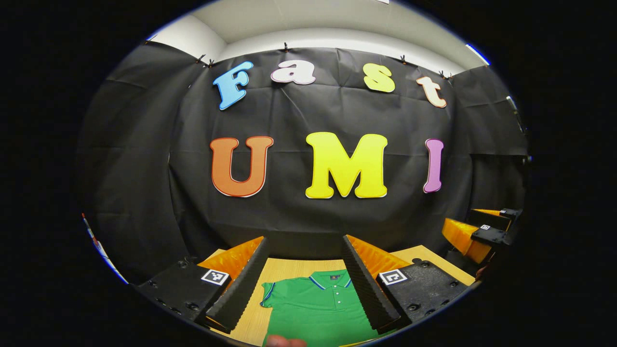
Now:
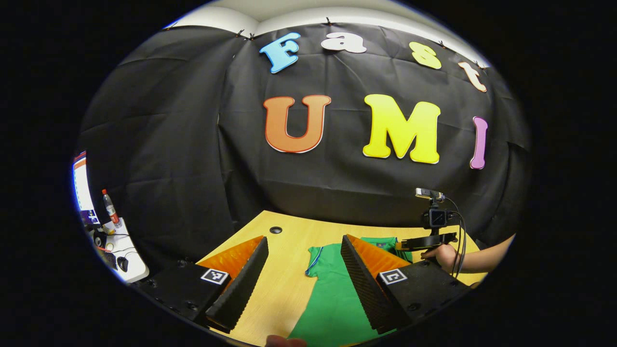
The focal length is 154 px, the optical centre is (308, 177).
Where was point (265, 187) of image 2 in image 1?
[216, 228]
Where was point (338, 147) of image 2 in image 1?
[281, 190]
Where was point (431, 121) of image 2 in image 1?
[376, 154]
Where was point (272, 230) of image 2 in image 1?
hidden
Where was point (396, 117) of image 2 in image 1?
[338, 155]
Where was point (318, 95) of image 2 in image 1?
[261, 136]
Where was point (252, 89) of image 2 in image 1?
[201, 127]
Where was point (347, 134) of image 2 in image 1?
[289, 176]
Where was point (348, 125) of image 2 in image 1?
[291, 167]
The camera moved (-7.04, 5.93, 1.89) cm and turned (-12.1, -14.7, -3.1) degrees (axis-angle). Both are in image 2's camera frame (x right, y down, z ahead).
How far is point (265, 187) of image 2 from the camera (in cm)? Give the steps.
Same point in image 1: (216, 228)
Lens distortion: too large to triangulate
Depth by eye ≈ 69.3 cm
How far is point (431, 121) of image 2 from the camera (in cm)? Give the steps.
Same point in image 1: (376, 154)
Lens distortion: too large to triangulate
Depth by eye ≈ 43.9 cm
